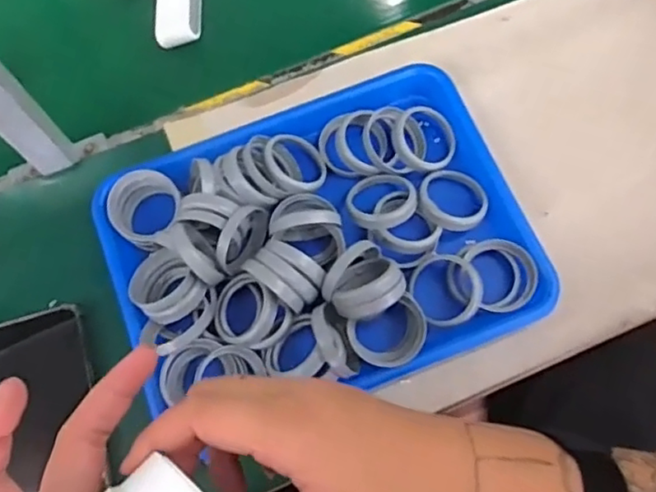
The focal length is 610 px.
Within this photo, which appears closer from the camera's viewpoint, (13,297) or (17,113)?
(17,113)

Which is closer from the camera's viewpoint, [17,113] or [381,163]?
[17,113]

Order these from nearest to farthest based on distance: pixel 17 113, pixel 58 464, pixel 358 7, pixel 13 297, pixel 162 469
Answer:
1. pixel 162 469
2. pixel 58 464
3. pixel 17 113
4. pixel 13 297
5. pixel 358 7

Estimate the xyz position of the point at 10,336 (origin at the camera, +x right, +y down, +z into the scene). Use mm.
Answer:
(-267, 76, 505)

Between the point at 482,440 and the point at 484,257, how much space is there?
10.47 inches

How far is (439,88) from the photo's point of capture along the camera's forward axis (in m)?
0.547

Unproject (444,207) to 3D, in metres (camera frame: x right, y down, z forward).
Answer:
(0.103, -0.034, 0.538)

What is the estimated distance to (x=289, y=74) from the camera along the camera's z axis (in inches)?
23.54

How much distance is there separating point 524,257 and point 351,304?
5.97 inches

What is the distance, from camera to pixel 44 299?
1.728ft

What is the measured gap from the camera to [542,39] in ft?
1.941

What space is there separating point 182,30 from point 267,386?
44.7 cm

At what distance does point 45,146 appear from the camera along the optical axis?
1.683 feet

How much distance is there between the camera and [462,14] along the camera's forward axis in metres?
0.613

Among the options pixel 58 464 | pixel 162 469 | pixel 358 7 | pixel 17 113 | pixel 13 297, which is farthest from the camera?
pixel 358 7

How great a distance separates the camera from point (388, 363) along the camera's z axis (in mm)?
470

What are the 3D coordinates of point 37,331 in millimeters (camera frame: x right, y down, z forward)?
(-244, 72, 505)

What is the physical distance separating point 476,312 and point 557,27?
30.4 cm

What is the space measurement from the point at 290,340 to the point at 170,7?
1.171 ft

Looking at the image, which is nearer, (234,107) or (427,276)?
(427,276)

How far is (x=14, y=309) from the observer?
0.527m

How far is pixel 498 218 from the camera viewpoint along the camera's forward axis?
520mm

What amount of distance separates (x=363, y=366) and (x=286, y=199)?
0.495ft
